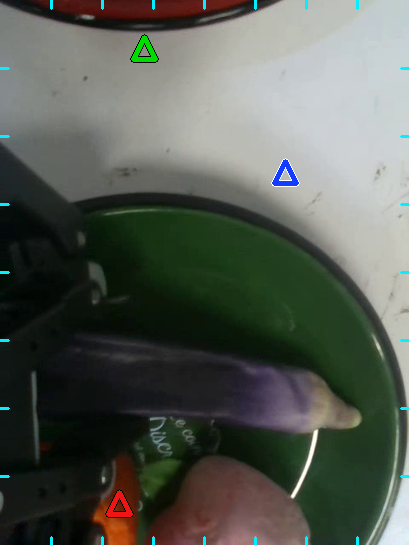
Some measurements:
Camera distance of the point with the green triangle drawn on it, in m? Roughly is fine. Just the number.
0.21
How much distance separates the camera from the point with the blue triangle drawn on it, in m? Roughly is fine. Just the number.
0.23
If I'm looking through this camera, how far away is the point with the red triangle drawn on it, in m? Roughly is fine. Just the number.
0.20
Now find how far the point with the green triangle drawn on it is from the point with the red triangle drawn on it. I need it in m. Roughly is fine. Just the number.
0.18
